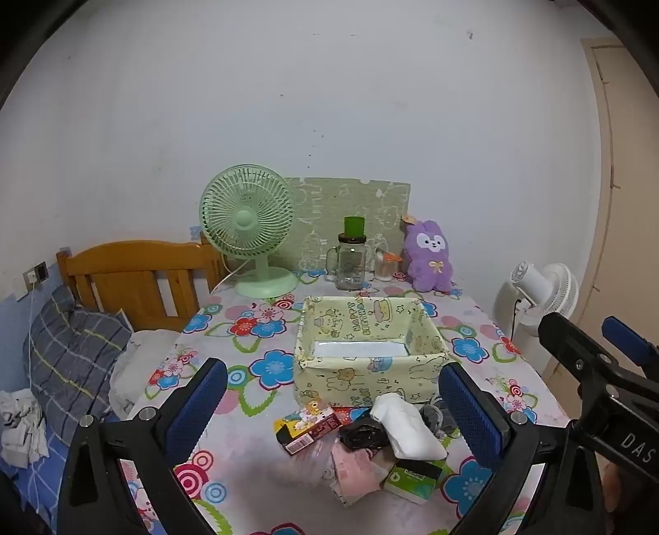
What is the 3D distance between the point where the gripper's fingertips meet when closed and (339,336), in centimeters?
30.9

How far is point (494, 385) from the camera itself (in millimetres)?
338

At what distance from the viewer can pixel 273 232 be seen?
51.8cm

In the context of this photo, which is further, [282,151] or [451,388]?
[282,151]

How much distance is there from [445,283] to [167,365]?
0.687 meters

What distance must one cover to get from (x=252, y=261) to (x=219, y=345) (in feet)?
1.261

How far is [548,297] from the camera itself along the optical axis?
63.1 cm

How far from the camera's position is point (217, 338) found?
45.2cm

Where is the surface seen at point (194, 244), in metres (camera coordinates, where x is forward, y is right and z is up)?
(0.689, -0.424, 0.133)

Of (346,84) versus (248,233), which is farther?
(346,84)

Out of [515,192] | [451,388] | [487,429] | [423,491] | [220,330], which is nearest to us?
[487,429]

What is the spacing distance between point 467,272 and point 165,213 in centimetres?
104.5

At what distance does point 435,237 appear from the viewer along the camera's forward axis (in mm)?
675

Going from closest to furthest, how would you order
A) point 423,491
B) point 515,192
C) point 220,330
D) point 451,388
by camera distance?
point 451,388 → point 423,491 → point 220,330 → point 515,192

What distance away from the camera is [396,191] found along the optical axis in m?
0.692

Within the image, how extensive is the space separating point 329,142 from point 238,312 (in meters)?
0.510

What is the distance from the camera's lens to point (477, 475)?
20.4 centimetres

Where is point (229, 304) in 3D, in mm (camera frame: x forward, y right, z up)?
(574, -246, -40)

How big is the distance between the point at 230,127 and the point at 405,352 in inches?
28.68

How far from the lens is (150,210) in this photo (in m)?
0.654

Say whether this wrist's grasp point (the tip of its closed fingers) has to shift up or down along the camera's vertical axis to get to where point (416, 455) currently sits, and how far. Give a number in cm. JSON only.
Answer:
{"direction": "down", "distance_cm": 12.5}

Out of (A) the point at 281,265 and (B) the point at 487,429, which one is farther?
(A) the point at 281,265

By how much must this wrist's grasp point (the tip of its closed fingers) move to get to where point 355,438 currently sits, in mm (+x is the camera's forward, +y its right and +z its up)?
(100, 25, -122)

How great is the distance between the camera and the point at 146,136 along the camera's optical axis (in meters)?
0.545

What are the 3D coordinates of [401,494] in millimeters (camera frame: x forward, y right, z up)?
(190, 72, -214)

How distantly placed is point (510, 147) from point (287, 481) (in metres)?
1.048

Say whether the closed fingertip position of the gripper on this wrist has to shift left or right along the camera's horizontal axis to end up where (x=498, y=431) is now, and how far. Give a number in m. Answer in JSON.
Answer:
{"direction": "right", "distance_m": 0.053}
